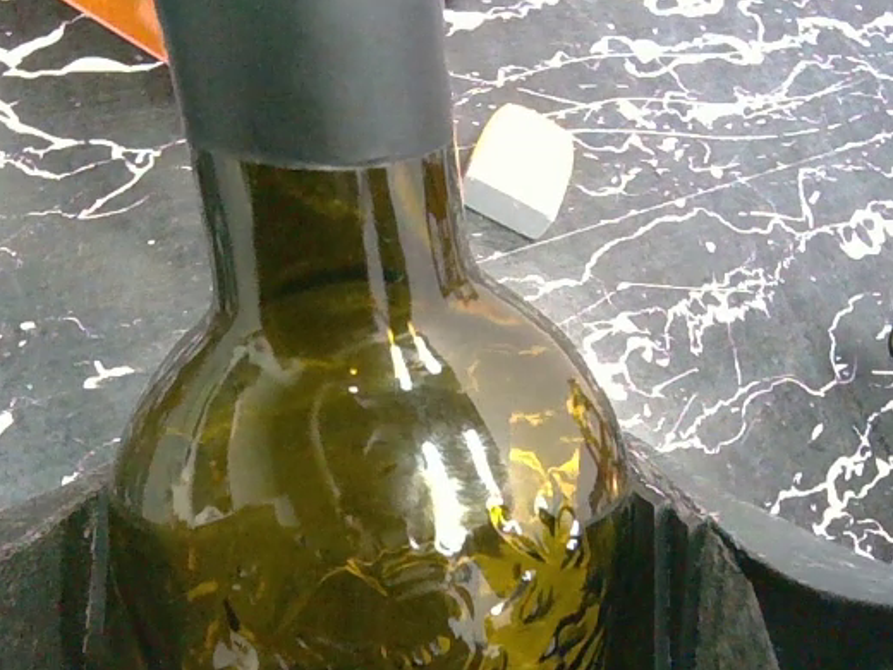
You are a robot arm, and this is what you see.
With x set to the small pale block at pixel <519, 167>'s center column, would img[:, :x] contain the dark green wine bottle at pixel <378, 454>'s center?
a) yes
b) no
a) yes
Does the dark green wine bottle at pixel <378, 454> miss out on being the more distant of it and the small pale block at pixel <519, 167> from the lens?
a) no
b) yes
b) yes
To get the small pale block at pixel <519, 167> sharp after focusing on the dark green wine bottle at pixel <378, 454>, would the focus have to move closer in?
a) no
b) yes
a) no
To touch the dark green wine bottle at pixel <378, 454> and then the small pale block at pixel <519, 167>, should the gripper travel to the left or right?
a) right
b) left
a) right
